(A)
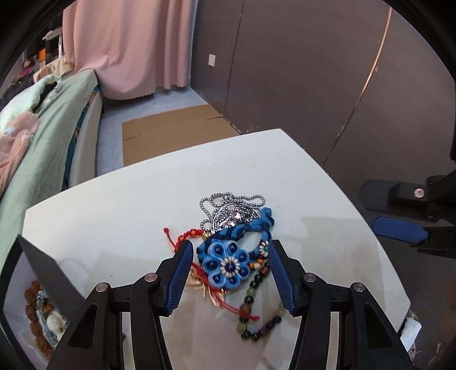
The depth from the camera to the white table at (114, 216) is 152 mm.
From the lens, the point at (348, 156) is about 477 mm away.
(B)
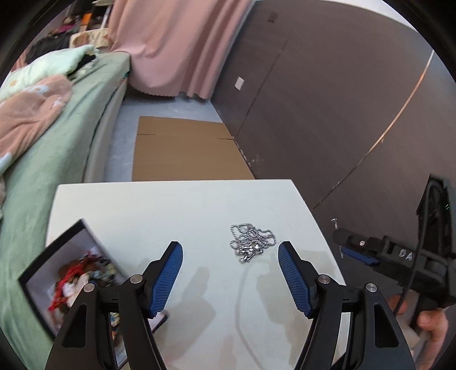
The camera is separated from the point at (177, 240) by 207 mm.
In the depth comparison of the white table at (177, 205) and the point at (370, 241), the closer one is the point at (370, 241).
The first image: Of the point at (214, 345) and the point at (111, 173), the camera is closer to the point at (214, 345).
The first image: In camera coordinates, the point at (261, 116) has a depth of 790 mm.
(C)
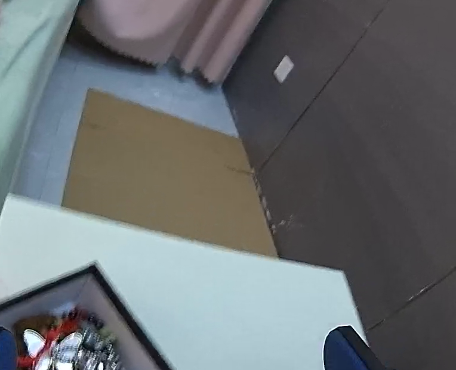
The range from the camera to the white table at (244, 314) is 365 mm.
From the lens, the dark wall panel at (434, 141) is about 787 mm away.
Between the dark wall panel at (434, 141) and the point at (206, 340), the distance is 745 mm.
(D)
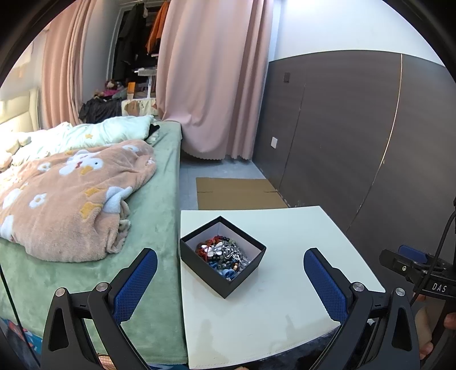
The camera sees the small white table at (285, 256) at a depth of 361 mm.
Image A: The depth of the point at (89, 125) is 594 mm.
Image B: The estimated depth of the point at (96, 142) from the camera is 458 mm.
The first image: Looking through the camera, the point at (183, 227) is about 159 mm away.
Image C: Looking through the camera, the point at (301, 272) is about 460 mm away.
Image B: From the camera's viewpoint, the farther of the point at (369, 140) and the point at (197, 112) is the point at (197, 112).
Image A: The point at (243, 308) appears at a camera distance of 121 mm.
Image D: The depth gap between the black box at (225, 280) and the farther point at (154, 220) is 164 mm.
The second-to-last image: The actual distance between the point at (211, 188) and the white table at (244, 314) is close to 904 mm.
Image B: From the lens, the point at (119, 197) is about 206 mm away.
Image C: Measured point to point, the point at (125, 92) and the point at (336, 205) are 923 mm apart.
